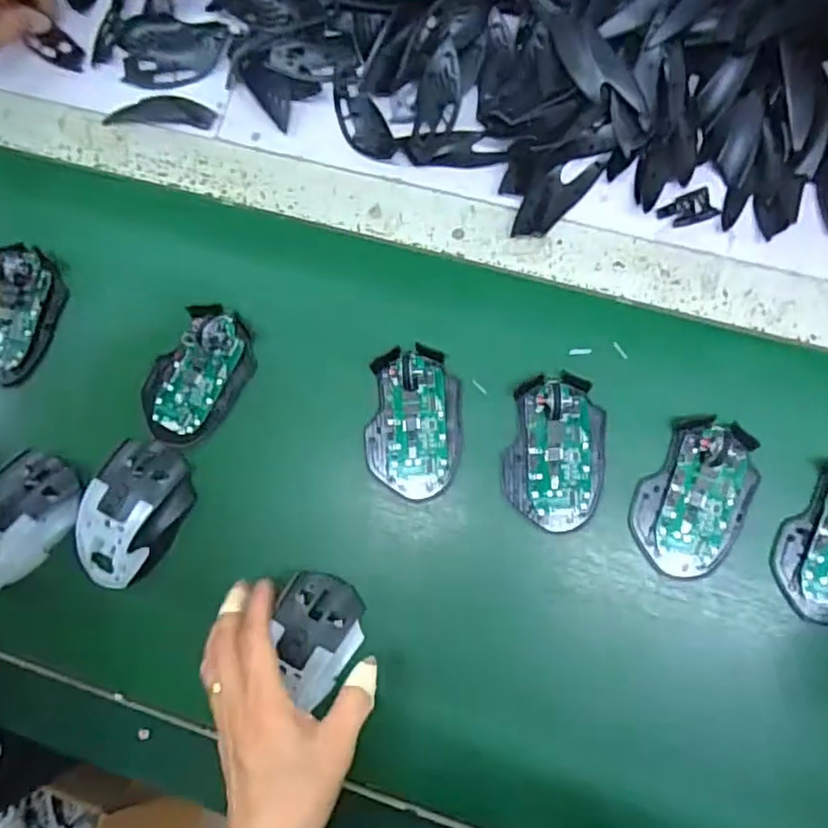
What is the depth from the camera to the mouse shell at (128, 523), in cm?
49.4
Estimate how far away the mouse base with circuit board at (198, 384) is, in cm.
51.2
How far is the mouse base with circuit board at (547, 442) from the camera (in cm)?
47.5
